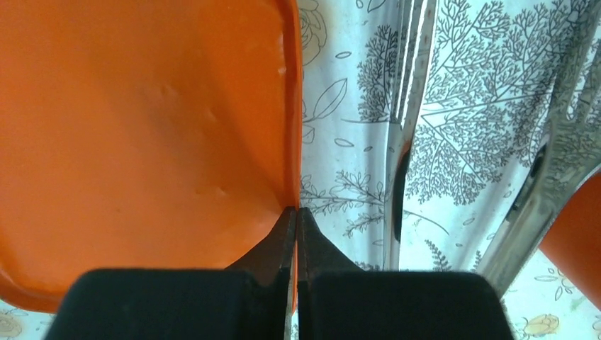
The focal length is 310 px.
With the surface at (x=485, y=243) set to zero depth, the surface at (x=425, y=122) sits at -2.4 centimetres.
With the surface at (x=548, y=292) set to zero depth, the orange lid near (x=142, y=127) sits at -2.6 centimetres.
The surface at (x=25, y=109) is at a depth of 13.9 centimetres.
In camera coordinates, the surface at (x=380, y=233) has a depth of 15.7 centimetres.
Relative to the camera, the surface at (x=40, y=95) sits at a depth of 13.7 centimetres.
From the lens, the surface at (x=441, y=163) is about 13.8 centimetres away.
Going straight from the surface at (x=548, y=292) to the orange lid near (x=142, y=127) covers 22.9 centimetres.
